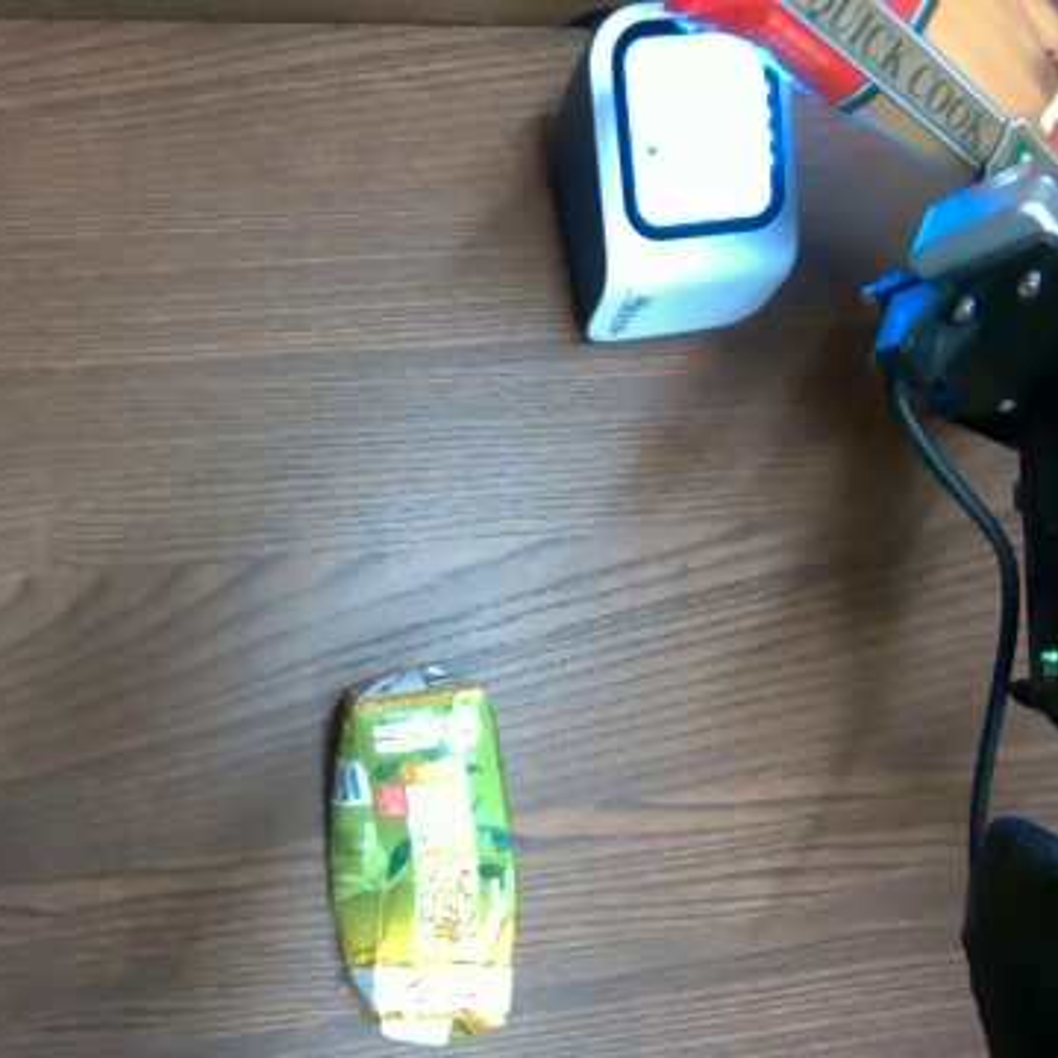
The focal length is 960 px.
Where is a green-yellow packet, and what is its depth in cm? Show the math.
Pixel: (424, 868)
Edges: (330, 863), (512, 848)
Size in the image = √((512 - 330)² + (863 - 848)²) = 183 px
Real size ≈ 7.4 cm
Depth = focal length × real size / size in the image = 960 × 7.4 / 183 = 38.8 cm
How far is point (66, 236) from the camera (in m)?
0.42
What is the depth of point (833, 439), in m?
0.47
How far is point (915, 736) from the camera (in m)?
0.45
